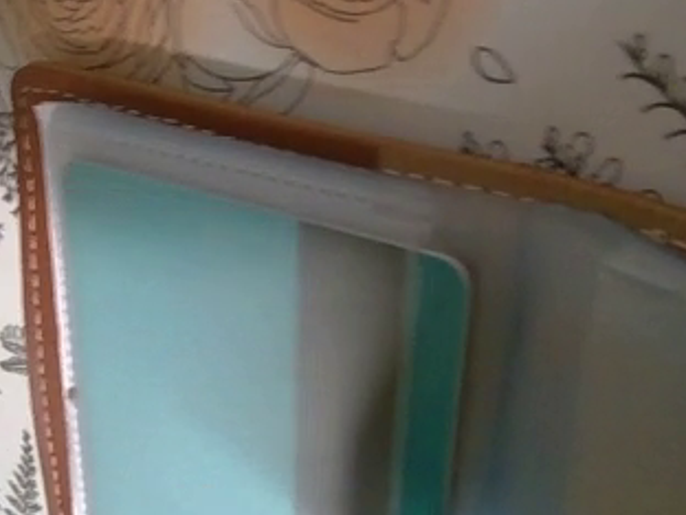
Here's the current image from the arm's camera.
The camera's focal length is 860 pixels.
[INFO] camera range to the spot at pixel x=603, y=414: 7.7cm.
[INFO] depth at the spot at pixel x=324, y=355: 9.2cm.
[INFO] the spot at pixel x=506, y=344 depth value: 8.1cm.
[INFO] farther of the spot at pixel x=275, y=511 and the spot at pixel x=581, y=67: The spot at pixel x=275, y=511.
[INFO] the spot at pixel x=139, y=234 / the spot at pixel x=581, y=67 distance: 5.5cm.
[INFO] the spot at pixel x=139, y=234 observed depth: 10.4cm.
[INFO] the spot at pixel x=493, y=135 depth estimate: 8.5cm.
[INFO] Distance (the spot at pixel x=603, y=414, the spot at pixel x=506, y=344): 1.1cm.
